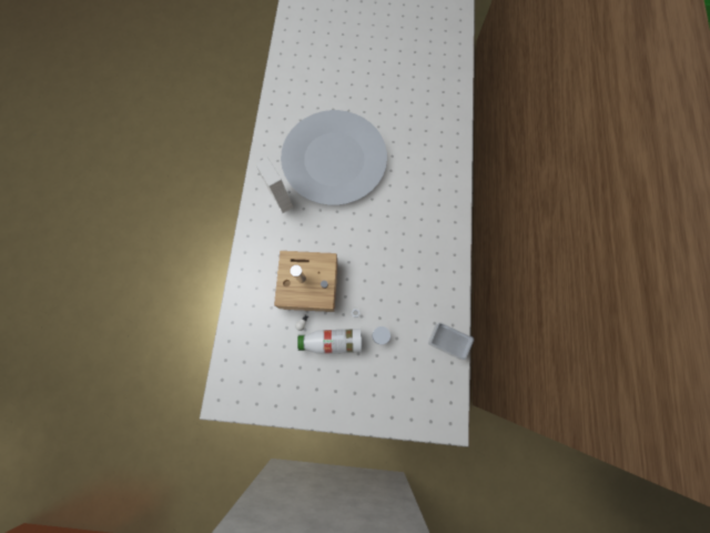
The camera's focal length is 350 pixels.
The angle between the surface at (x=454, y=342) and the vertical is 90 degrees.
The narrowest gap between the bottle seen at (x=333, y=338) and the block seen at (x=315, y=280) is 3.6 centimetres.
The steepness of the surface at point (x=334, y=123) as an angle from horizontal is 15 degrees.
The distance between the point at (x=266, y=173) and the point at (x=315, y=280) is 21.7 centimetres.
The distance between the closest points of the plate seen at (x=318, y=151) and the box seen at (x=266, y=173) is 1.9 centimetres.
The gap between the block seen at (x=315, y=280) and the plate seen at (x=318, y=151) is 11.8 centimetres.
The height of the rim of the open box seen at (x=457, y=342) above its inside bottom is 2.2 centimetres.
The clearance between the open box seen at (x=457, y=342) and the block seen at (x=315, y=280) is 19.6 centimetres.
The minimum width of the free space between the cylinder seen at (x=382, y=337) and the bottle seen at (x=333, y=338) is 2.4 centimetres.
